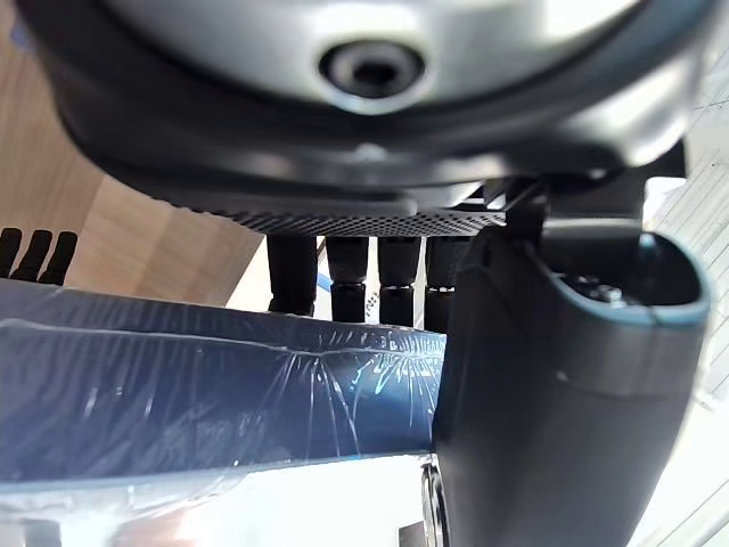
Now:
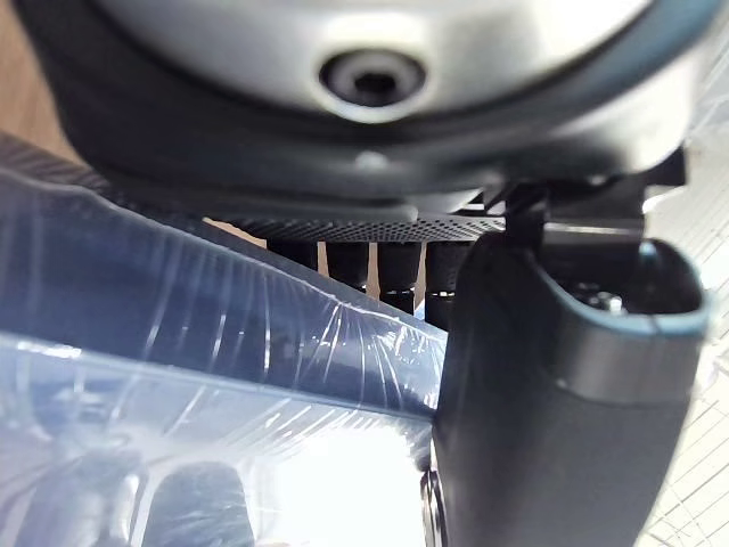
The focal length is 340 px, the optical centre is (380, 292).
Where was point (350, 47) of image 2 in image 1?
moved
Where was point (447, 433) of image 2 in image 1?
on the gripper
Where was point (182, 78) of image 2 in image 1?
on the gripper
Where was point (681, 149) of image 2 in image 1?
on the gripper
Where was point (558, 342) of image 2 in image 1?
on the gripper
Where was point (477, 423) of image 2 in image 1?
on the gripper
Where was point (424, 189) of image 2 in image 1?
on the gripper
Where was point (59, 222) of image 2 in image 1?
out of view
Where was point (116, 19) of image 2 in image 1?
on the gripper
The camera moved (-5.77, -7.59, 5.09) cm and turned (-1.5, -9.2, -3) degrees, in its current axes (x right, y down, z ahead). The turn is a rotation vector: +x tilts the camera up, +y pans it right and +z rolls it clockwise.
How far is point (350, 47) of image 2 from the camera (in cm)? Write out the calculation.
Match in image 1: it moved, so can't triangulate
Estimated depth ≈ 3.8 cm
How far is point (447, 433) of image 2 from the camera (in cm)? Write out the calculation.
Match in image 1: it moves with the camera, so can't triangulate
Estimated depth ≈ 7.7 cm
